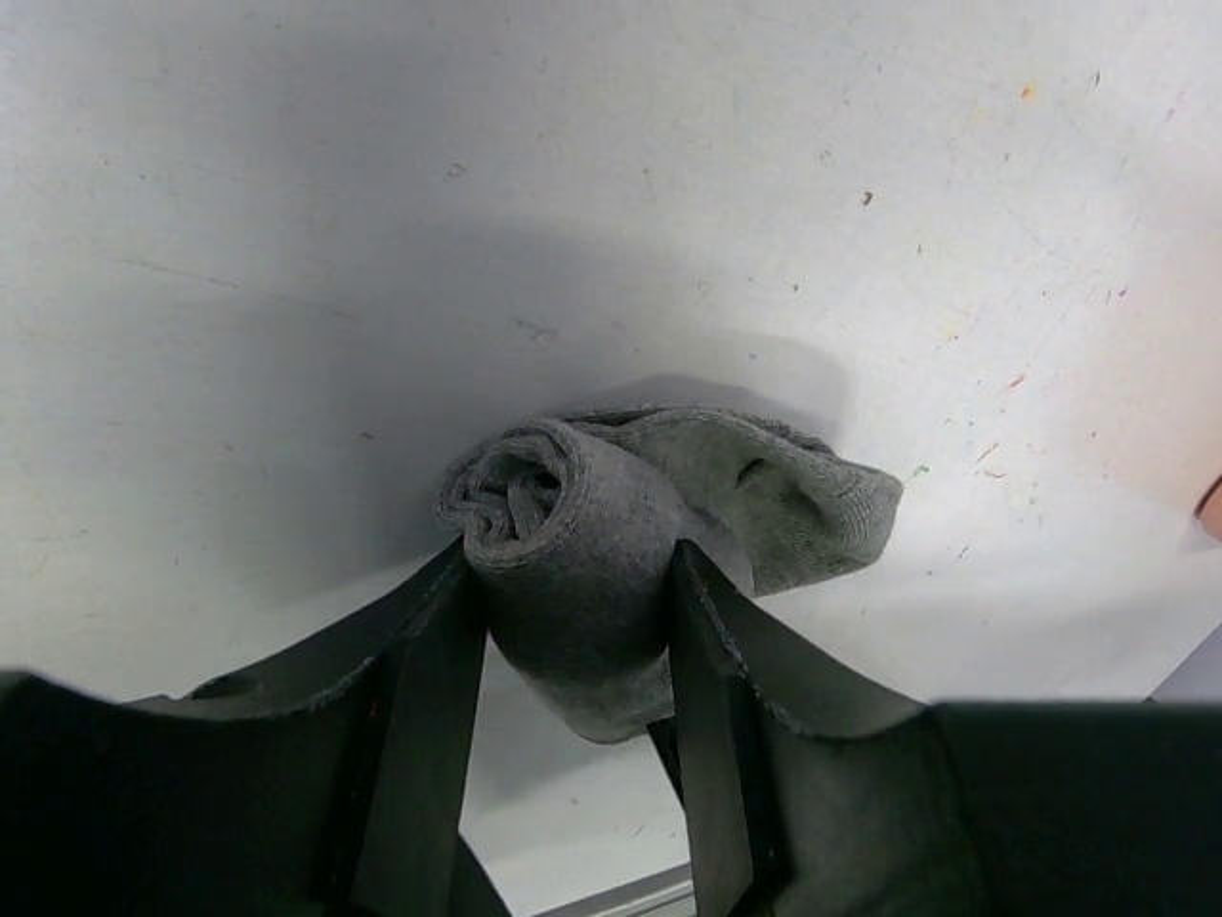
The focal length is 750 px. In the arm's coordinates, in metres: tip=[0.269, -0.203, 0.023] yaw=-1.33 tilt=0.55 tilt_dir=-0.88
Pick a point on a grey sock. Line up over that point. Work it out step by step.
Grey sock: pixel (650, 535)
Where the gripper would land: (578, 552)
Gap right in the image: about 0.008 m
Gap up in the image: about 0.012 m
Image right, in the arm's axes = (cos(yaw), sin(yaw)) = (cos(-1.33), sin(-1.33)) = (0.238, -0.971)
Image up, in the arm's axes = (-sin(yaw), cos(yaw)) = (0.971, 0.238)
Move = gap right * image right + gap up * image up = 0.008 * (0.238, -0.971) + 0.012 * (0.971, 0.238) = (0.014, -0.005) m
Goal = tip + move = (0.269, -0.203) + (0.014, -0.005) = (0.283, -0.208) m
Length of the move = sqrt(0.014^2 + (-0.005)^2) = 0.015 m
Lined up already (within 0.02 m)? 0.015 < 0.02, so yes
